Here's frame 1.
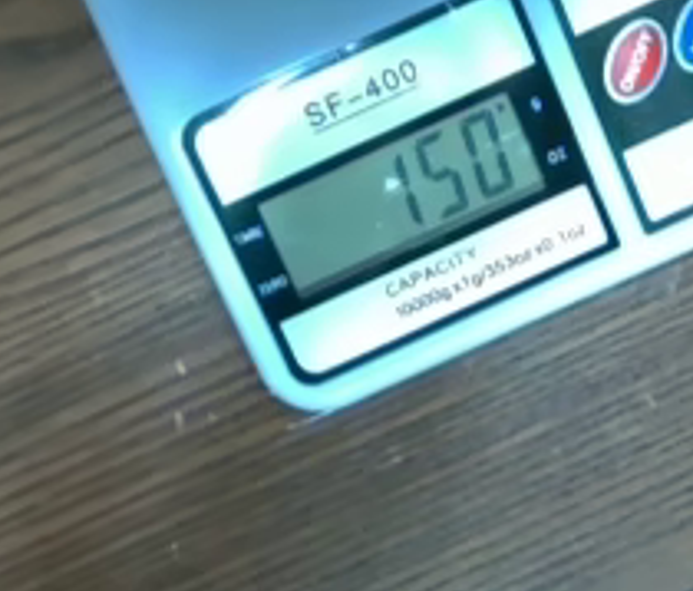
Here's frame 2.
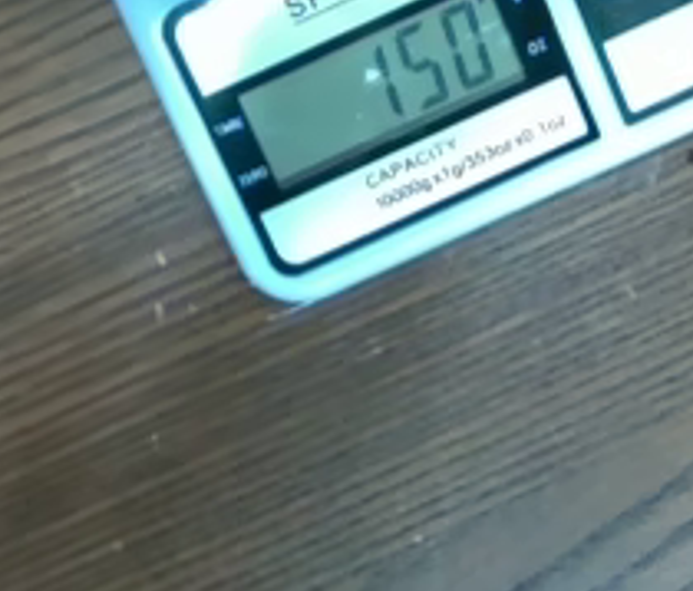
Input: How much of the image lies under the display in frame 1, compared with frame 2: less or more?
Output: Less
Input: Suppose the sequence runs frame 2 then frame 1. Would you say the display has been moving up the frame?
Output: No
